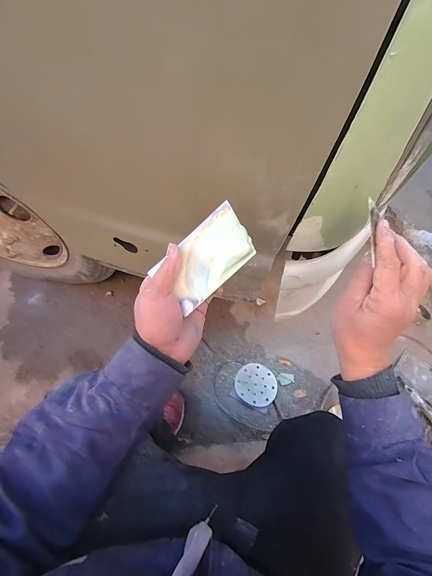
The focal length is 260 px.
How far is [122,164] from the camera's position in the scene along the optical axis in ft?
2.650

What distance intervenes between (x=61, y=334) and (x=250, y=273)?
82.4cm

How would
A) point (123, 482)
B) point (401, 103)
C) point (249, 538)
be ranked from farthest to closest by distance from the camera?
point (123, 482)
point (249, 538)
point (401, 103)

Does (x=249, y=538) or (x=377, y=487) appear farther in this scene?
(x=249, y=538)

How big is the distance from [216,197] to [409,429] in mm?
858

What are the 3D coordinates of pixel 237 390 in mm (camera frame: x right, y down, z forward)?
(77, 345, 904)

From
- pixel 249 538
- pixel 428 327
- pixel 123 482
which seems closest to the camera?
pixel 249 538

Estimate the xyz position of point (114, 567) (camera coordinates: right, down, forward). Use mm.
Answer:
(-90, 250, 250)

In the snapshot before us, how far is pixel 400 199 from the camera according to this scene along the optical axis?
1291mm

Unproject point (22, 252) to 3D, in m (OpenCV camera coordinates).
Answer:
(-0.579, -0.108, 0.825)

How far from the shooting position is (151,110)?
0.788 m

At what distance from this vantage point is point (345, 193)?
0.308 meters

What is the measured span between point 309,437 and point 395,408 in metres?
0.306

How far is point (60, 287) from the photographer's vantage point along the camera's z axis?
1048mm

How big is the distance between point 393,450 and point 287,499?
272 millimetres

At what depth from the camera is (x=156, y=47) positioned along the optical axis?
711 mm

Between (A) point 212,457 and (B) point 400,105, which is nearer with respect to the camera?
(B) point 400,105

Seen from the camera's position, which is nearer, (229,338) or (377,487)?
(377,487)

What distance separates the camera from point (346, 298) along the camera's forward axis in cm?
31.1

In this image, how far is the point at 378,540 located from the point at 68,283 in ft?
3.549

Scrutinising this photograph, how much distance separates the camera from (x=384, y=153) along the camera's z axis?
10.26 inches

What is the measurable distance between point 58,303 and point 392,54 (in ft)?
3.715

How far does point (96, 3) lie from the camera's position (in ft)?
1.921
